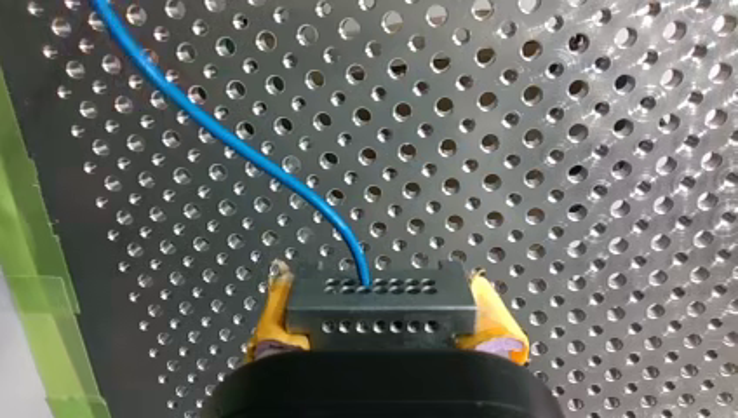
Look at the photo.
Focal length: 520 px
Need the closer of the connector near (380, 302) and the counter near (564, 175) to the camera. connector
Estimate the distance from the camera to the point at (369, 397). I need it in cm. 7.6
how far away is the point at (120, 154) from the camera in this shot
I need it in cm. 27.8
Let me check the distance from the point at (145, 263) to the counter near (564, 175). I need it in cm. 23.4
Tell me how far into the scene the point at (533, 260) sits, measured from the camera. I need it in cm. 27.5
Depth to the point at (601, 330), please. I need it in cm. 28.9
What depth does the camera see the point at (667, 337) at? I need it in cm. 28.4
